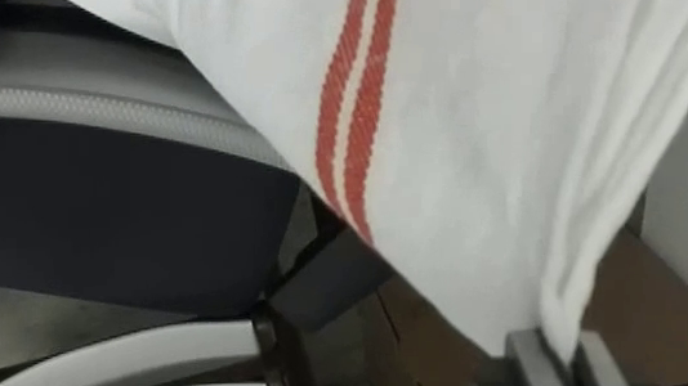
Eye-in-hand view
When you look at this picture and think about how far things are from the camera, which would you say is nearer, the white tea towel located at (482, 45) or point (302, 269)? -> white tea towel located at (482, 45)
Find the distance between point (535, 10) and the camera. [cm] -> 17.3
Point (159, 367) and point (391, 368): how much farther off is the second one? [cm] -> 29.6
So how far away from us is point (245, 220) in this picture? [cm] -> 131.5
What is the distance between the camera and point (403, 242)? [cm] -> 19.2
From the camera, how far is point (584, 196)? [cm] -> 17.0
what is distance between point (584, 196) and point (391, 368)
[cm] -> 161.3
